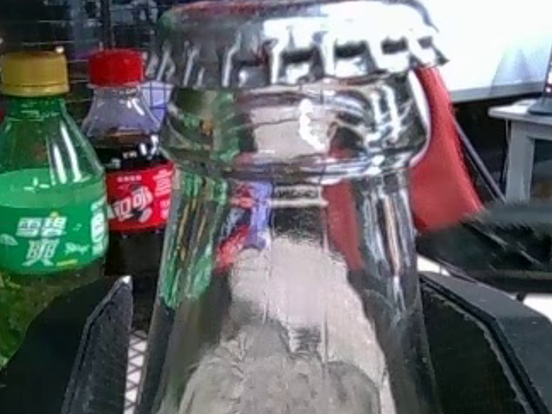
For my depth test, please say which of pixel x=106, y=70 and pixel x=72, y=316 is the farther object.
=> Pixel x=106, y=70.
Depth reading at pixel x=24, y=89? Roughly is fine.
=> About 299 mm.
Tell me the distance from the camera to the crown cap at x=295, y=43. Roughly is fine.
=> About 74 mm.
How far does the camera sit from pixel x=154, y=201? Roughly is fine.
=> About 365 mm.
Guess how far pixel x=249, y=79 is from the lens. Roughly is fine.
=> About 75 mm.
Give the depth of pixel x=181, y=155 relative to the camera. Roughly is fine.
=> About 83 mm.
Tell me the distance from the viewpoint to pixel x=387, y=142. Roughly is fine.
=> About 80 mm.
